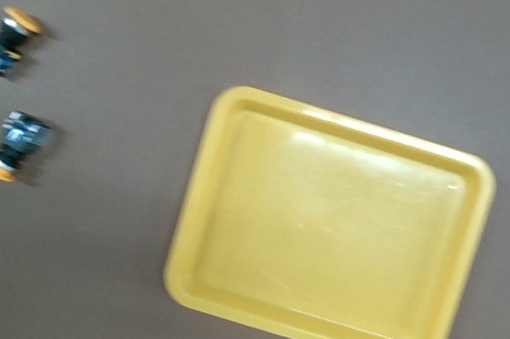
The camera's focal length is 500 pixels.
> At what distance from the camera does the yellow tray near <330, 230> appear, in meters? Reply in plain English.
In camera coordinates, the yellow tray near <330, 230> has a depth of 0.588 meters.
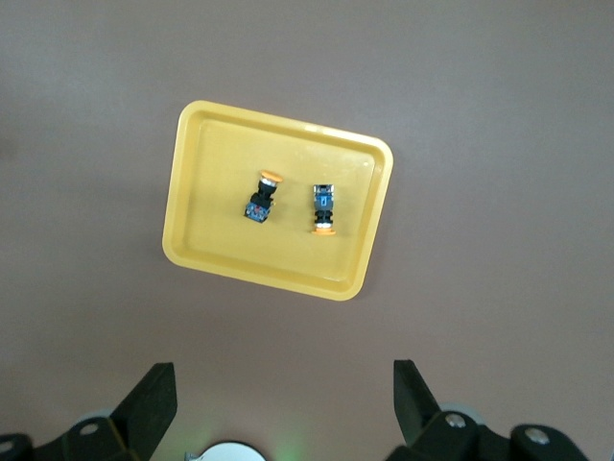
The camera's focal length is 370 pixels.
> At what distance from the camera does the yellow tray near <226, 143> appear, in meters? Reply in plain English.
In camera coordinates, the yellow tray near <226, 143> has a depth of 0.590 meters.
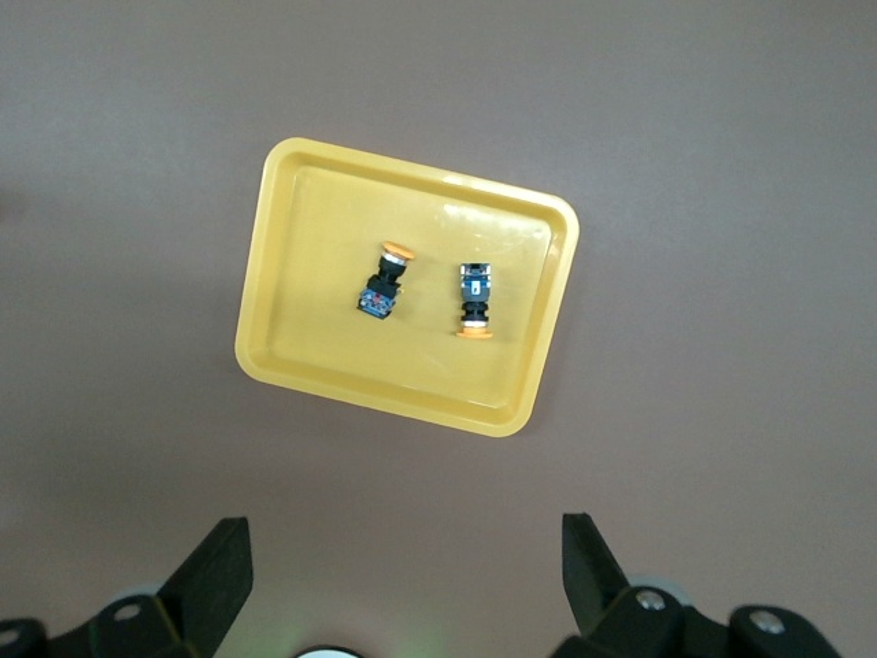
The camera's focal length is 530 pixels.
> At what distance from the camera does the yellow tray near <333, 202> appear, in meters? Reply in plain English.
In camera coordinates, the yellow tray near <333, 202> has a depth of 0.574 meters.
